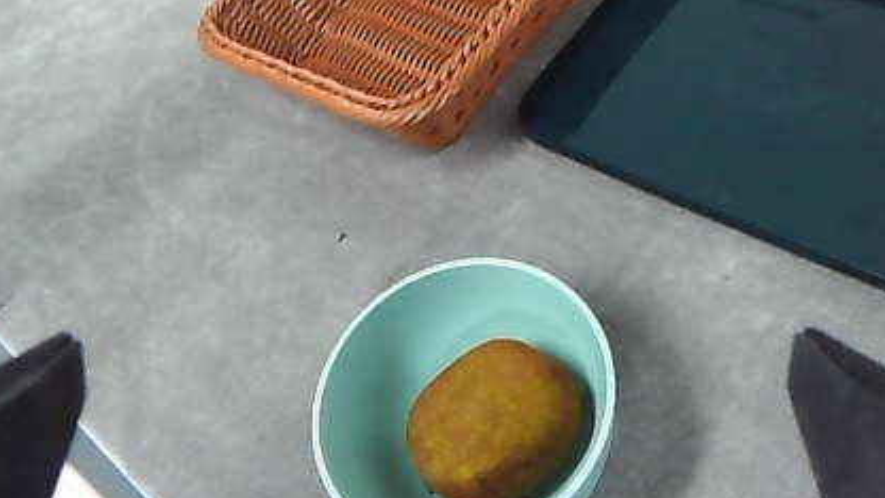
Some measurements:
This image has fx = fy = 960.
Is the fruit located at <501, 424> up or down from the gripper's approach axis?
down
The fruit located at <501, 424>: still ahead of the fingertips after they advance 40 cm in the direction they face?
no
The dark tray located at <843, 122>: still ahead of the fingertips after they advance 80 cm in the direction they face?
no
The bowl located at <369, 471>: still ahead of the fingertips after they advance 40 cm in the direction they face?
no
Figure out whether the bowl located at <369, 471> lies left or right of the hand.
left
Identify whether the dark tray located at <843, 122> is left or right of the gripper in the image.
right
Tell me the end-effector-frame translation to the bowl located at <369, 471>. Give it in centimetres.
2.7 left, 19.0 down, 20.0 forward
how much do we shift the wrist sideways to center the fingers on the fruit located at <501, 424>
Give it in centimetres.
2.4 right
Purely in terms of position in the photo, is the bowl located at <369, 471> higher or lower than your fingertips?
lower
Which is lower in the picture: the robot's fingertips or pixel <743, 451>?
pixel <743, 451>
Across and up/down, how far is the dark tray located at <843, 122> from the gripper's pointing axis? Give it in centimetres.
19.1 right, 8.8 down
